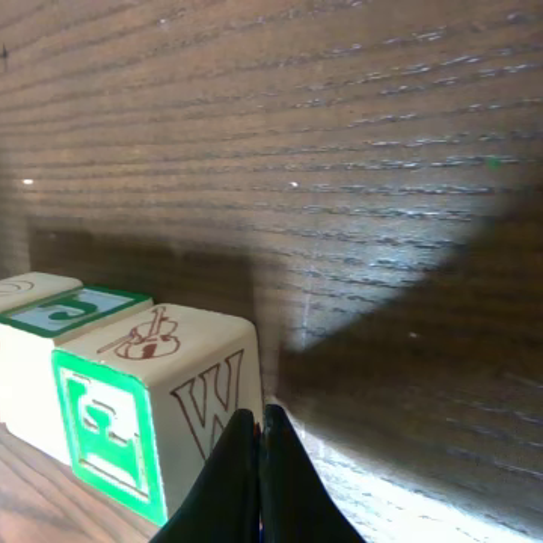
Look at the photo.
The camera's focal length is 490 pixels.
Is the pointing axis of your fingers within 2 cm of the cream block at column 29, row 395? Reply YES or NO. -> NO
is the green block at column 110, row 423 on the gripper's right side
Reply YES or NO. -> NO
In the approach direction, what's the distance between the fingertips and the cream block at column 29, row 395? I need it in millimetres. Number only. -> 9
